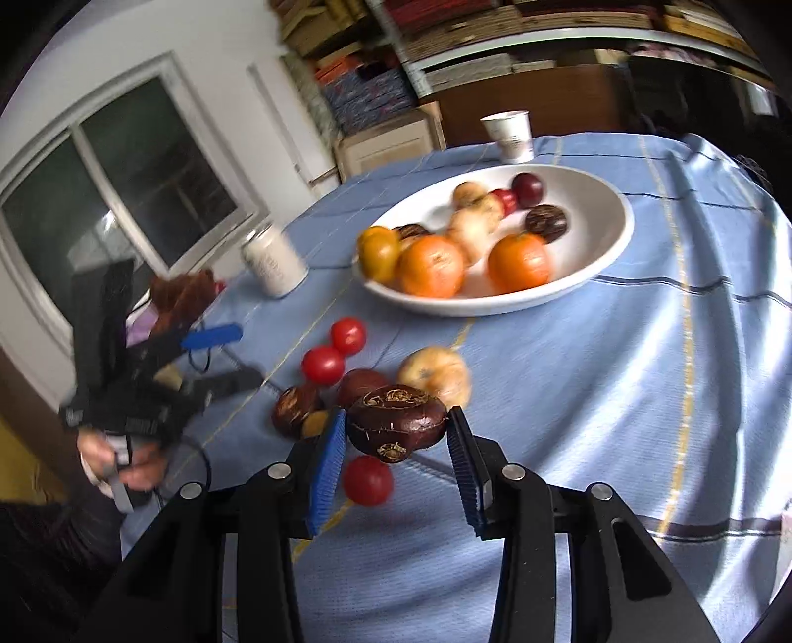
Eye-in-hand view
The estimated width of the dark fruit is 0.038 m.
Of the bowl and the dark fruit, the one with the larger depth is the bowl.
